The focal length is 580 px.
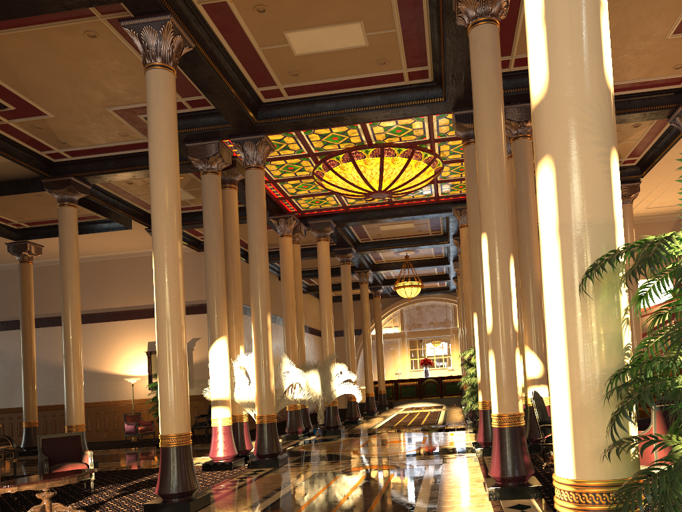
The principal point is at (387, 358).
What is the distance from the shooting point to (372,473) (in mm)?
8697

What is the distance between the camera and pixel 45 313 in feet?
65.1

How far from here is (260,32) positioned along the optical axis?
309 inches

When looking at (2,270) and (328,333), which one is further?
(2,270)

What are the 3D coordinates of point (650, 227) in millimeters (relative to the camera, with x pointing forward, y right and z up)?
(19722, 8921, 4501)

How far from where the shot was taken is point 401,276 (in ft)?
88.6

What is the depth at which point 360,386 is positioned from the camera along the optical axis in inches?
1266

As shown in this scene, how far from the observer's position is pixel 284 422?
2302 cm

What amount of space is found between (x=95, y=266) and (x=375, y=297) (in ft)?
40.0

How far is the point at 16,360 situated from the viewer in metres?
19.9

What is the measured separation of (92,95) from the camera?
9.17 m

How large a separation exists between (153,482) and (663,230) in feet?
58.5

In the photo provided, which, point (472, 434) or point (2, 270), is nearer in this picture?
point (472, 434)

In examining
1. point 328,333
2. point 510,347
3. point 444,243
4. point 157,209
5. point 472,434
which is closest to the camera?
point 510,347

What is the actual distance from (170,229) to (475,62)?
4.04m

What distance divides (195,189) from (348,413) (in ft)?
28.4

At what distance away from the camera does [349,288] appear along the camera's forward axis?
19.4m

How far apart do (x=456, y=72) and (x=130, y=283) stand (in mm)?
14663

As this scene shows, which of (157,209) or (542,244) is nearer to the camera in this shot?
(542,244)

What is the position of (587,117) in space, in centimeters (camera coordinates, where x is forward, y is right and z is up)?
(239, 81, 100)

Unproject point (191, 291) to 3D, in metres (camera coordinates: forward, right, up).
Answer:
(19.28, -6.53, 2.27)

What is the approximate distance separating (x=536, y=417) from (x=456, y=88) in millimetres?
5281

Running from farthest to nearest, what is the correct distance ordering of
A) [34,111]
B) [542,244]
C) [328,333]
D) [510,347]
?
[328,333] → [34,111] → [510,347] → [542,244]
